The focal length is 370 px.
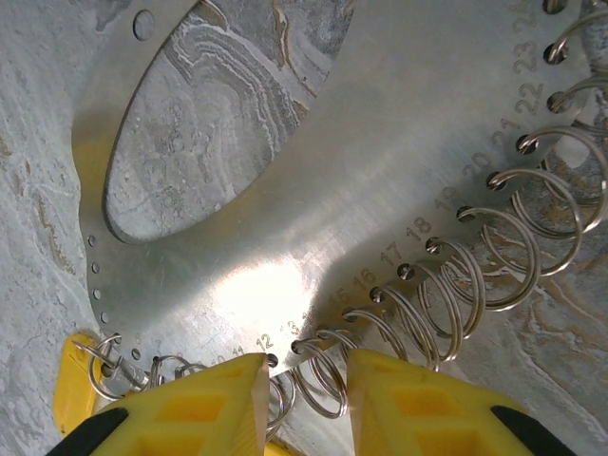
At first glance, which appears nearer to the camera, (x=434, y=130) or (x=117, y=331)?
(x=434, y=130)

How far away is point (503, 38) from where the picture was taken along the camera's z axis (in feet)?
0.264

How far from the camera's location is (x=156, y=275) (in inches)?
4.99

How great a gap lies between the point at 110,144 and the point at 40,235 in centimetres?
5.4

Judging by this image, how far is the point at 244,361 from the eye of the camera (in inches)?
3.30

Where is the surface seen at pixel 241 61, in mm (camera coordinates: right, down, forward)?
(-18, -47, 104)

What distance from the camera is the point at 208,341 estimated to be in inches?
4.70

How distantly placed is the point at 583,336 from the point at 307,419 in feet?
0.254

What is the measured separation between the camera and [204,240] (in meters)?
0.117

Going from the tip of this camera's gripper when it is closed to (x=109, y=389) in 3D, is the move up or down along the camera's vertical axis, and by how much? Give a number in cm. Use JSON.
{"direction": "down", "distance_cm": 2.8}

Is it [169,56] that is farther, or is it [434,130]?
[169,56]

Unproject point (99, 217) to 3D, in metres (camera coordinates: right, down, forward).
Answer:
(-0.074, -0.004, 0.133)

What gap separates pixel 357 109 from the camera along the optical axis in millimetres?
94

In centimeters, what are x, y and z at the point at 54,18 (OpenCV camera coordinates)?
(-8.7, -7.3, 12.7)

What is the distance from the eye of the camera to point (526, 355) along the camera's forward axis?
0.088 metres

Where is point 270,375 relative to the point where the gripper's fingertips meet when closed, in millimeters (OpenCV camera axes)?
(-12, 9, 19)

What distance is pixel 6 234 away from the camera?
0.155m

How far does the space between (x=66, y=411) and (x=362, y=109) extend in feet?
0.540

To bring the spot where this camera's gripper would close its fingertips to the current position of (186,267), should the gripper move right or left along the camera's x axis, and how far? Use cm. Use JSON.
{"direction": "left", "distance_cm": 3.9}

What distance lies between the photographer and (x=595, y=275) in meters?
0.081

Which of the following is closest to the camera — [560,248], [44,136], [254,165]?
[560,248]

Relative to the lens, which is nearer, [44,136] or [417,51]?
[417,51]

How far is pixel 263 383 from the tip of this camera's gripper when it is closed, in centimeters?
1.3

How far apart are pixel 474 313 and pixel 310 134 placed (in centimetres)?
6.1

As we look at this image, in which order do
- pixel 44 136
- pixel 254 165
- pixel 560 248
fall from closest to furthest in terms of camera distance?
pixel 560 248 → pixel 254 165 → pixel 44 136

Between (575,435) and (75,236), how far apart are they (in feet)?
0.545

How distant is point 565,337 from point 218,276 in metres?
0.092
